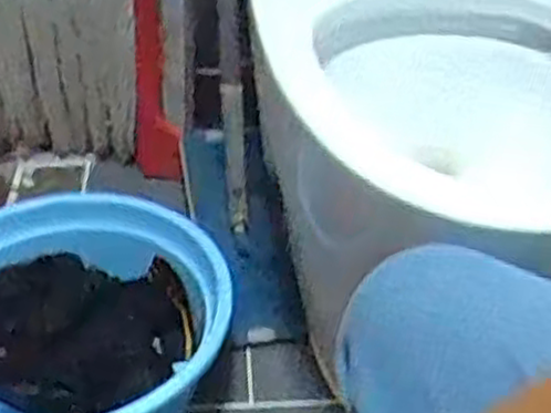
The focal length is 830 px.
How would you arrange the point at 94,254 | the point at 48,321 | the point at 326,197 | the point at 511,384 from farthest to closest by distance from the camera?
the point at 94,254 > the point at 48,321 > the point at 326,197 > the point at 511,384

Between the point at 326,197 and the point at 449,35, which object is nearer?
the point at 326,197

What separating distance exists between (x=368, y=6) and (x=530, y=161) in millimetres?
336

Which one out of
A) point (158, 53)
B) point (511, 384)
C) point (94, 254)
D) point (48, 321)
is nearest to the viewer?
point (511, 384)

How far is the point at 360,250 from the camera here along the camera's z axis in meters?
0.862

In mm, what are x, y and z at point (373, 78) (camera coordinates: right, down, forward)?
(126, -166, 1075)

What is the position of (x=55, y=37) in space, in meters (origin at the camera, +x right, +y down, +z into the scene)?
(-0.346, -0.266, 1.298)

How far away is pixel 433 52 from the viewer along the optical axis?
1.016 m

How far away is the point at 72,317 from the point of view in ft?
3.048

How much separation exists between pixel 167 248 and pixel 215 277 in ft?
0.237

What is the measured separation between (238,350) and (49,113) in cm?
59.1

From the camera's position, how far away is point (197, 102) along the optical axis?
132.8cm

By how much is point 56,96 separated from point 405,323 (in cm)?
96.9

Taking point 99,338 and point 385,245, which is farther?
point 99,338

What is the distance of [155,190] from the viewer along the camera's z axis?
1417 mm

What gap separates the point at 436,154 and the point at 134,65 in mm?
505

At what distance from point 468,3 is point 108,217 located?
20.34 inches

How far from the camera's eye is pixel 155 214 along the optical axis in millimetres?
1063

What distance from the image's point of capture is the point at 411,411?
1.690ft

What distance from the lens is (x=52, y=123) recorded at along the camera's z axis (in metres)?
1.399

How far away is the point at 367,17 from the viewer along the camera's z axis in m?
0.984

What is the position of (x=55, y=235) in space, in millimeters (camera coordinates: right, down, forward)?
(-276, 36, 1035)

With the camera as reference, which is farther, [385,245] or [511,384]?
[385,245]
